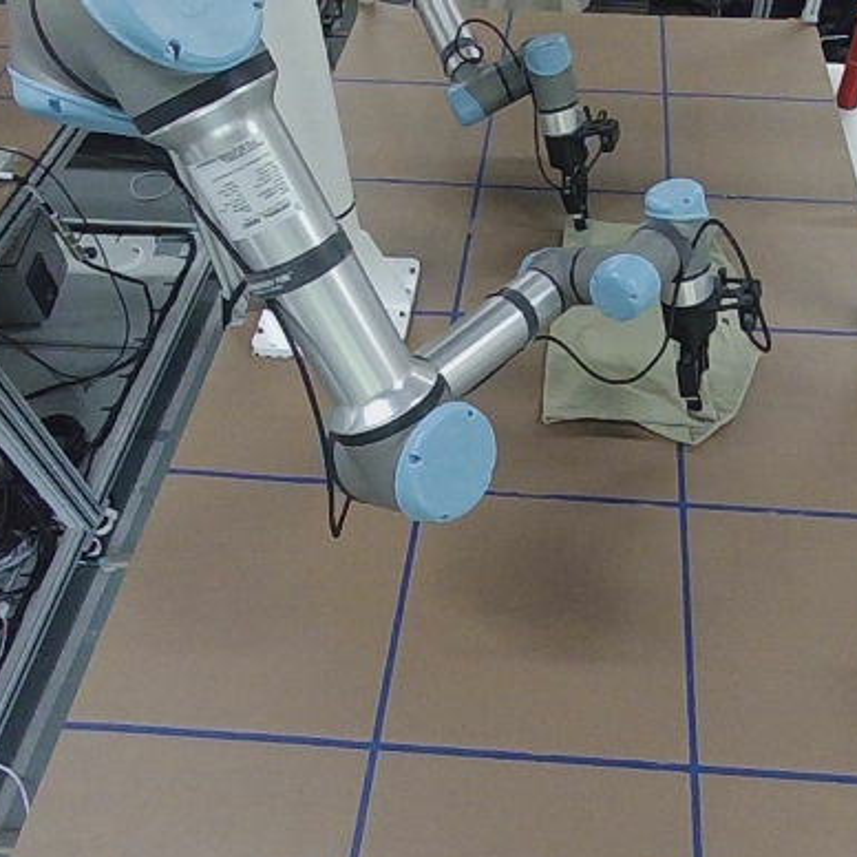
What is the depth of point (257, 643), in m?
1.106
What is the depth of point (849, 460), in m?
1.294
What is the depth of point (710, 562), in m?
1.184
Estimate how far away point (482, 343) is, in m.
0.976
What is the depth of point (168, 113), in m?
0.577
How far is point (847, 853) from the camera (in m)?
0.953
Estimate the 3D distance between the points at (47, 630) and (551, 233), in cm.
149.3
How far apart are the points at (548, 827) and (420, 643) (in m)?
0.293
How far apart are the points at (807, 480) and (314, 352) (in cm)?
84.1
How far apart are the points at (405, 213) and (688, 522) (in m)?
0.902
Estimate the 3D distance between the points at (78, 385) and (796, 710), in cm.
222.2
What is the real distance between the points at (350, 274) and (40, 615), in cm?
168.2
